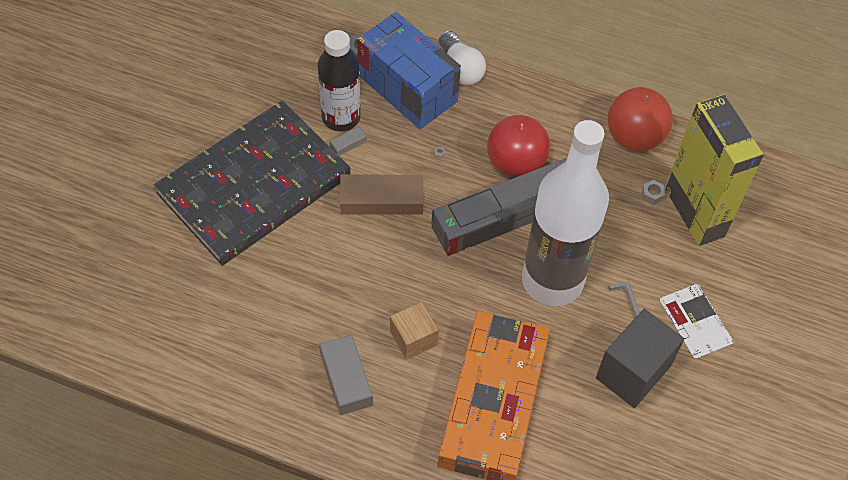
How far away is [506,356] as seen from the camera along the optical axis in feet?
4.461

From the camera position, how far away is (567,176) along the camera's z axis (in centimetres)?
124.7

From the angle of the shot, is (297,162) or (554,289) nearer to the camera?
(554,289)

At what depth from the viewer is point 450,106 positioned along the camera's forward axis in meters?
1.579

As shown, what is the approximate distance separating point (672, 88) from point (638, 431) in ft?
4.813

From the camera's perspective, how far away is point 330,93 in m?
1.491

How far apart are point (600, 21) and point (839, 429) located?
158.3 cm

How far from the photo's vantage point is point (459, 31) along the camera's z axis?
274.7 cm

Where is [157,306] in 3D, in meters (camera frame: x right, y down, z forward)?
(-0.315, 0.079, 1.421)

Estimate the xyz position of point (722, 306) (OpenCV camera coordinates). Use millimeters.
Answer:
(358, 80, 1442)

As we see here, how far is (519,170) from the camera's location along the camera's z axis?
1.485m

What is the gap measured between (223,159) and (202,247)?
119 mm

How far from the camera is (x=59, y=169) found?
1.516 m

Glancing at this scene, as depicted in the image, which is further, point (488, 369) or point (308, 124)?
point (308, 124)

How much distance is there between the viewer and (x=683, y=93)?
2.673m

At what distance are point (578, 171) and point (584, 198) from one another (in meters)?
0.039
